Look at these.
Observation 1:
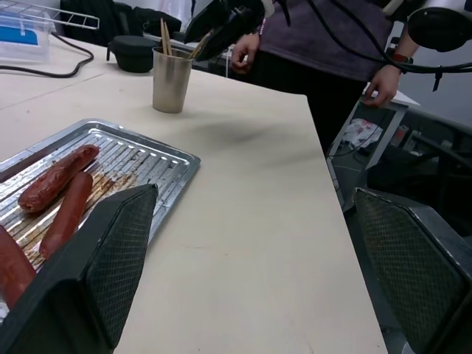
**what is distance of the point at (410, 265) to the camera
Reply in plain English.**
The camera is separated from the point at (410, 265) by 7.1 centimeters.

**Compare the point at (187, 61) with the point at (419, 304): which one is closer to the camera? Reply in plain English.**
Between the point at (187, 61) and the point at (419, 304), the one that comes first in depth is the point at (419, 304).

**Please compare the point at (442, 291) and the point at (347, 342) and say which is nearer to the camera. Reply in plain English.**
Between the point at (442, 291) and the point at (347, 342), the one that comes first in depth is the point at (442, 291).

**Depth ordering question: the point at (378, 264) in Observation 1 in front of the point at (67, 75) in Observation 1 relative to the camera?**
yes

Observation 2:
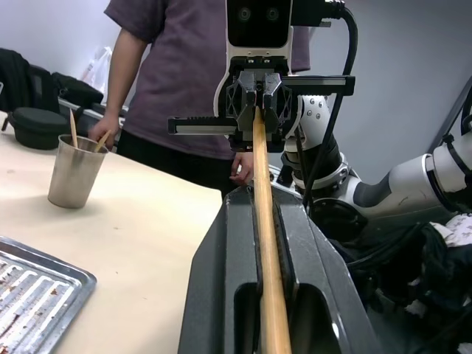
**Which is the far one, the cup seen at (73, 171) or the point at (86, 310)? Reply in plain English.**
Comparing the point at (86, 310) and the cup seen at (73, 171), the more distant object is the cup seen at (73, 171).

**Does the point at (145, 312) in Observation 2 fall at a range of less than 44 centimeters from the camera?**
yes

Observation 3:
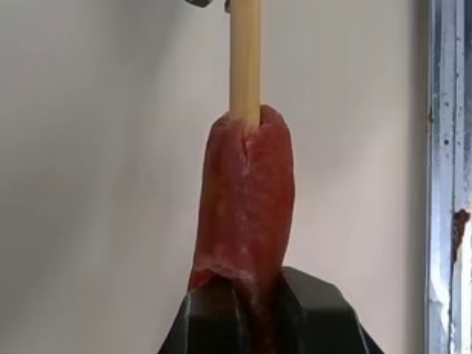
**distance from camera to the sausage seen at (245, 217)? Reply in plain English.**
Seen from the camera, the sausage seen at (245, 217) lies at a depth of 9.0 centimeters.

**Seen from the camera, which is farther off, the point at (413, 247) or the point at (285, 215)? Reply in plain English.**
Between the point at (285, 215) and the point at (413, 247), the one that lies farther from the camera is the point at (413, 247).

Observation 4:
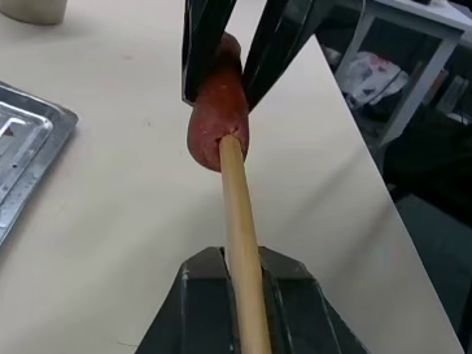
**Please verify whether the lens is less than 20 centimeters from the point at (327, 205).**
no

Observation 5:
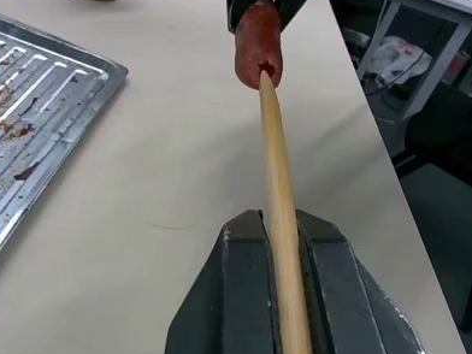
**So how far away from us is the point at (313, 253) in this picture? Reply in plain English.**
The depth of the point at (313, 253) is 7.4 centimeters.

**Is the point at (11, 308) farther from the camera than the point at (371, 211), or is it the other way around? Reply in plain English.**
Between the point at (371, 211) and the point at (11, 308), the one that lies farther from the camera is the point at (371, 211).

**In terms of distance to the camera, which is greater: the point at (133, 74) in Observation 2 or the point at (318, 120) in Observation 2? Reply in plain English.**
Out of the point at (133, 74) in Observation 2 and the point at (318, 120) in Observation 2, the one further from the camera is the point at (133, 74) in Observation 2.

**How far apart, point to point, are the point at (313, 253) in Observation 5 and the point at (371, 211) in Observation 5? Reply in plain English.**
The estimated distance from the point at (371, 211) in Observation 5 to the point at (313, 253) in Observation 5 is 22.6 centimeters.

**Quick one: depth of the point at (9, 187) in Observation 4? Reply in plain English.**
Looking through the camera, the point at (9, 187) in Observation 4 is about 20.6 centimeters away.

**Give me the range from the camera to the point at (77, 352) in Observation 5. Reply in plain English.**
The range from the camera to the point at (77, 352) in Observation 5 is 15.9 centimeters.

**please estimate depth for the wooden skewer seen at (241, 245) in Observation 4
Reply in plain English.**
The wooden skewer seen at (241, 245) in Observation 4 appears at a camera distance of 8.7 centimeters.

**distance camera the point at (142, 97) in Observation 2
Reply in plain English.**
The estimated depth of the point at (142, 97) in Observation 2 from the camera is 83.7 centimeters.

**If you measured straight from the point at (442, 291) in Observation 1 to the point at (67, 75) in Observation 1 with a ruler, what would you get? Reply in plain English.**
Taking depth into account, the point at (442, 291) in Observation 1 and the point at (67, 75) in Observation 1 are 59.2 centimeters apart.

